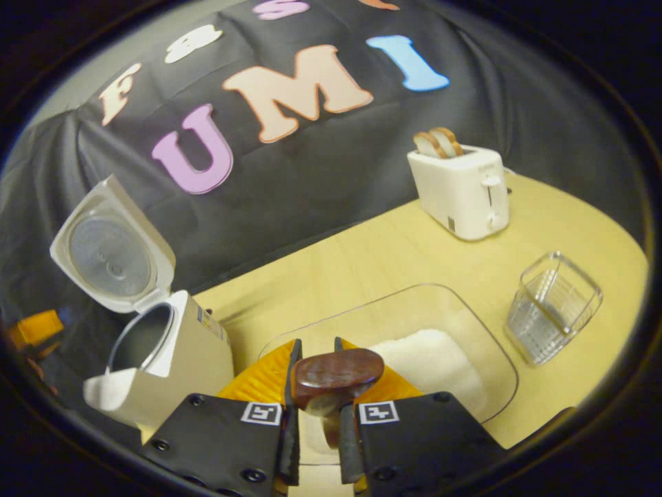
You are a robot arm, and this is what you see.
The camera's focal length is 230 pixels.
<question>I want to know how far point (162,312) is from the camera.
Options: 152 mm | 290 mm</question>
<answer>290 mm</answer>
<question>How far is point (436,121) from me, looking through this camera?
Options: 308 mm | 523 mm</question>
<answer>523 mm</answer>
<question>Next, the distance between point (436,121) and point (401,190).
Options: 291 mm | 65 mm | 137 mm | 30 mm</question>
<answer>291 mm</answer>
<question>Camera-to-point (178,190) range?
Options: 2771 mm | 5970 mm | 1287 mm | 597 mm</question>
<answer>597 mm</answer>
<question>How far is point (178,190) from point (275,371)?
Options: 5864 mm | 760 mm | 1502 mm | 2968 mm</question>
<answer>760 mm</answer>
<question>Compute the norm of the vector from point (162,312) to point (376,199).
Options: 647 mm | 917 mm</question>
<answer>647 mm</answer>
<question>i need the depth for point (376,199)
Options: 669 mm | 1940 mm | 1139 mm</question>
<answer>669 mm</answer>
